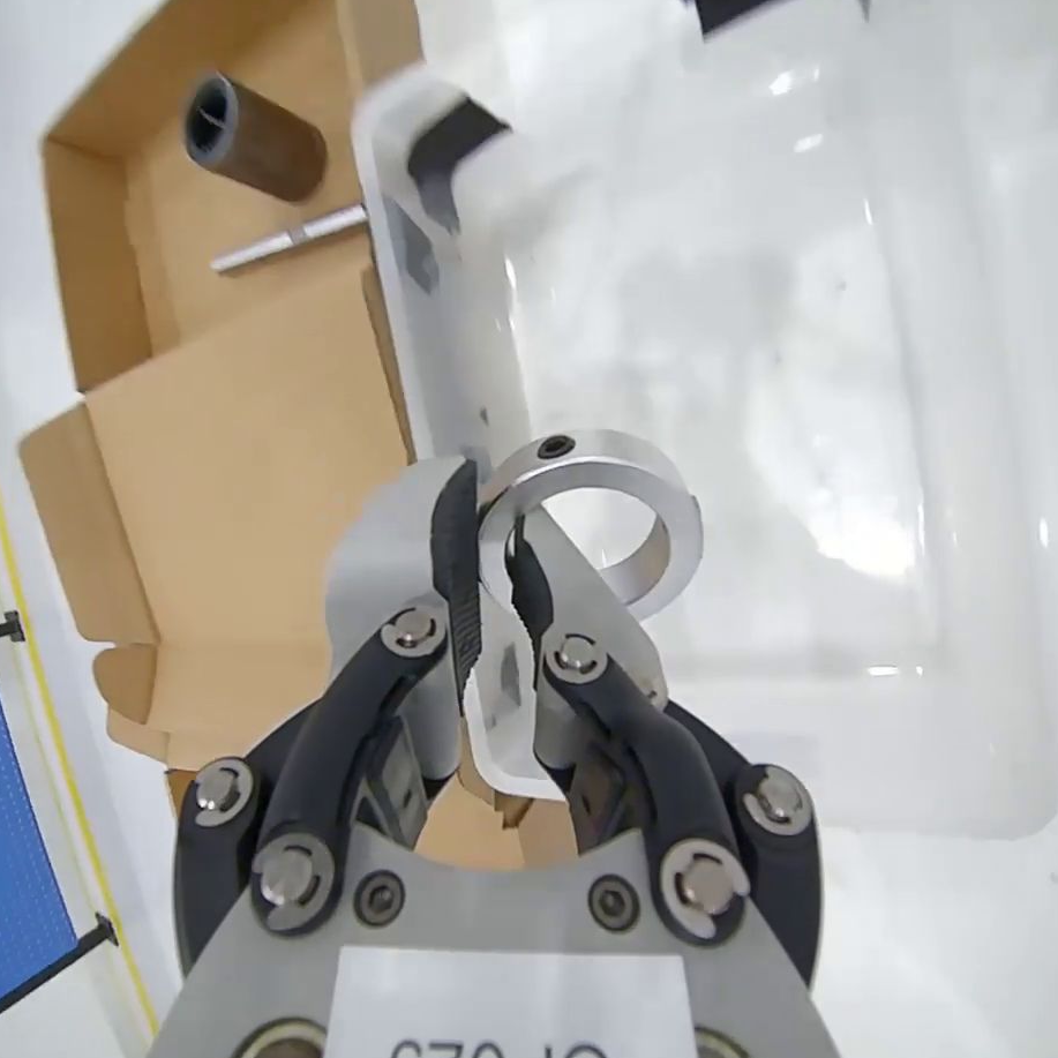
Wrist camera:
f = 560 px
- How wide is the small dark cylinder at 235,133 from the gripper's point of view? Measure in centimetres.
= 5
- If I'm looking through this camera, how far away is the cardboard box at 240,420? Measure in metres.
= 0.34
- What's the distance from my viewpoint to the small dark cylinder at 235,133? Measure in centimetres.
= 30
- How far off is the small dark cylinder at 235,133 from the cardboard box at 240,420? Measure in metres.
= 0.16
